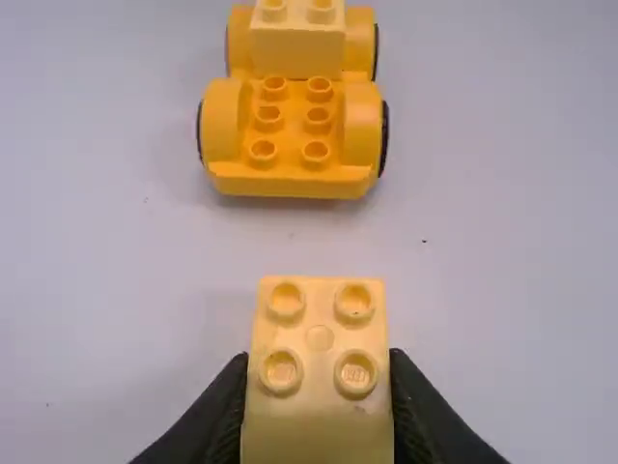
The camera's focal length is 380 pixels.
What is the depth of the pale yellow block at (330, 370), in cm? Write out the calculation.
Actual span ≈ 3.2 cm
Opposite edges: (248, 370), (388, 370)
Span in the image = 388 - 248 = 140 px
Distance = focal length × actual span / span in the image = 380 × 3.2 / 140 = 8.7 cm
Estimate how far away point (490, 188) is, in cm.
14.0
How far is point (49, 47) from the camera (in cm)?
18.0
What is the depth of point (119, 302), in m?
0.11
